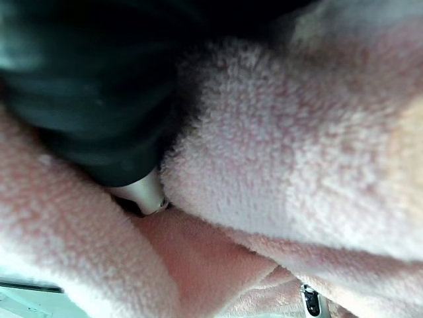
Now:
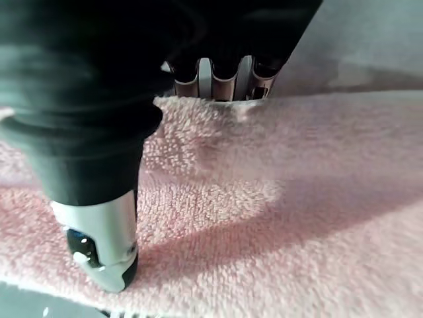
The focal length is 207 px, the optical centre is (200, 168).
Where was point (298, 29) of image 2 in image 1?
moved
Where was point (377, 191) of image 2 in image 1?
out of view
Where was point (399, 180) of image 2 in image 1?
out of view
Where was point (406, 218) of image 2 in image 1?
out of view
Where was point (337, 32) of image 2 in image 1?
out of view
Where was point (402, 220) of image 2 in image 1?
out of view
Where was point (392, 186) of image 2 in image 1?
out of view
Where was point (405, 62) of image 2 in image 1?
out of view
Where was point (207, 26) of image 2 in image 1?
on the gripper
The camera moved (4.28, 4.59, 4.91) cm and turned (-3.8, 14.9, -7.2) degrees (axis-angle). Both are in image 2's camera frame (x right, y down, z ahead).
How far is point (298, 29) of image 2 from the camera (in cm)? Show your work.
Match in image 1: it moved, so can't triangulate
Depth ≈ 8.5 cm
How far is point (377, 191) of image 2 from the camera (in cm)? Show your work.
Match in image 1: out of view, so can't triangulate
Depth ≈ 13.0 cm
